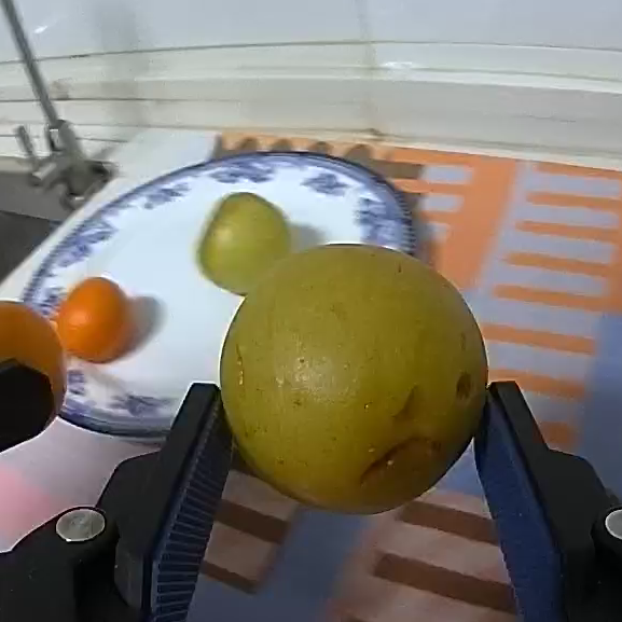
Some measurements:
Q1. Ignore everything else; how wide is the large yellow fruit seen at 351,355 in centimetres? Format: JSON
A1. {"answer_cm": 4.6}

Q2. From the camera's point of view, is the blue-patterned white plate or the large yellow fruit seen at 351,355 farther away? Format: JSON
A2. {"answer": "blue-patterned white plate"}

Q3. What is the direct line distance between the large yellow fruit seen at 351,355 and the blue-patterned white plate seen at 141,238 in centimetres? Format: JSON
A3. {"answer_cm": 30.8}

